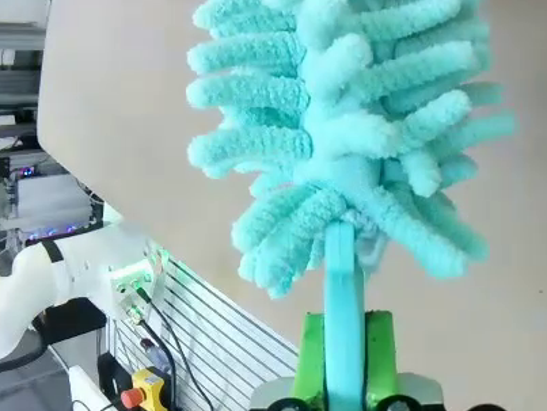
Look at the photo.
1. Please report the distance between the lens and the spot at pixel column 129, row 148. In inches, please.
24.7 in
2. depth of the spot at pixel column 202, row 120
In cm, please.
53.0 cm
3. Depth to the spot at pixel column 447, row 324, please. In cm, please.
37.3 cm
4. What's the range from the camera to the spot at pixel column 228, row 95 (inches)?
4.9 in
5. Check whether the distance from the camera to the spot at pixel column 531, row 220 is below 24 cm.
no
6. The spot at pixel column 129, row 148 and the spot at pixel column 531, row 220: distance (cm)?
49.3 cm
